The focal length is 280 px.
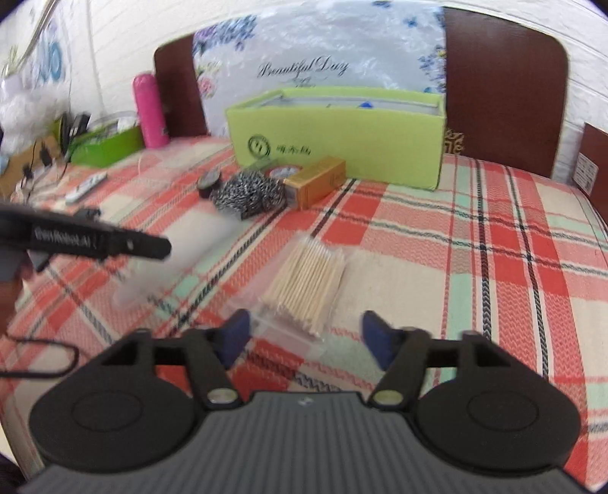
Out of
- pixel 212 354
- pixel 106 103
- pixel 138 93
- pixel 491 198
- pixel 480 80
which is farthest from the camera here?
pixel 106 103

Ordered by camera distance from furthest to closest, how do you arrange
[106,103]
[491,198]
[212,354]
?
[106,103]
[491,198]
[212,354]

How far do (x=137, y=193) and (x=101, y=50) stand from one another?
0.718 meters

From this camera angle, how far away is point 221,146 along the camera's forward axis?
49.2 cm

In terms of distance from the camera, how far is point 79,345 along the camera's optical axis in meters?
0.165

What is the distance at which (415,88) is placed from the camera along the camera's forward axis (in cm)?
36.2

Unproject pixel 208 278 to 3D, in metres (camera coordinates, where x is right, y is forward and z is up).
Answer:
(-0.078, 0.220, -0.027)

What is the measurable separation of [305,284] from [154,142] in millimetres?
592

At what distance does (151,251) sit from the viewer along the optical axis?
5.97 inches

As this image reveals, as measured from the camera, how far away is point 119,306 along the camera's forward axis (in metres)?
0.200

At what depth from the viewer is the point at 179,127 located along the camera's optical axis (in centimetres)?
61.2

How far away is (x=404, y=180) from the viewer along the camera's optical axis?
11.98 inches

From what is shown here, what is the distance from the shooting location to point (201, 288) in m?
0.211

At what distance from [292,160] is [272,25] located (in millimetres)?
280

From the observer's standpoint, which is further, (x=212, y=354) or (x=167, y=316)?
(x=167, y=316)

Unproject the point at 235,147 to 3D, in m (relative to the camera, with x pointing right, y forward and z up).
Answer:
(-0.098, 0.376, 0.139)

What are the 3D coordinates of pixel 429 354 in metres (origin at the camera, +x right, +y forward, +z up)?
(0.038, 0.076, -0.033)

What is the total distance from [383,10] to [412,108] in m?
0.168

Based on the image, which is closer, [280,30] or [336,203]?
[336,203]

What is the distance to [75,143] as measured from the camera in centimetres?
55.3

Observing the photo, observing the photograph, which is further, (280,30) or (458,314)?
(280,30)

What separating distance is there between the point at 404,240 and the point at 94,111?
1126mm

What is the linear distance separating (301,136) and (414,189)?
5.80 inches
